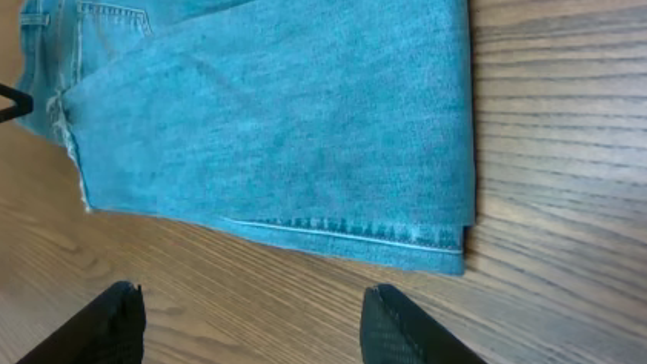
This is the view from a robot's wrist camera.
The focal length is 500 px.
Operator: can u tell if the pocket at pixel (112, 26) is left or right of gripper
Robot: Going by the photo, left.
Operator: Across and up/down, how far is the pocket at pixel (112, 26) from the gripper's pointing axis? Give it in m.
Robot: The gripper should go 0.14 m to the left and 0.04 m down.
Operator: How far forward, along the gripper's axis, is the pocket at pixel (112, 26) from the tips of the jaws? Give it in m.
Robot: That'd be 0.42 m.
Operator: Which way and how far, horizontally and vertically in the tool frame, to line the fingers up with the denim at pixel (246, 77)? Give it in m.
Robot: To line the gripper up with the denim at pixel (246, 77) in its own frame, it should move 0.01 m to the left and 0.06 m down.
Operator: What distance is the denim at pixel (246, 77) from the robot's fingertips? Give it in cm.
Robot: Approximately 31 cm.
